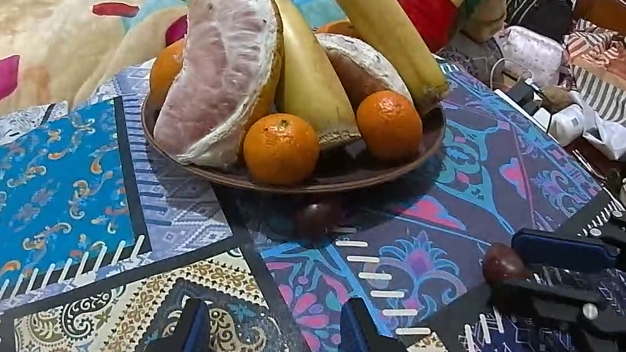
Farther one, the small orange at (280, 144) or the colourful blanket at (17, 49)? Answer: Between the small orange at (280, 144) and the colourful blanket at (17, 49), the object deeper in the scene is the colourful blanket.
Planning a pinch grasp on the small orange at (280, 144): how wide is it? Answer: Edge to edge, the small orange at (280, 144) spans 0.033 m.
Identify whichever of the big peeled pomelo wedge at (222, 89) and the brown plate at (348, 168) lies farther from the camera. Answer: As for the big peeled pomelo wedge at (222, 89) and the brown plate at (348, 168), the farther away is the brown plate.
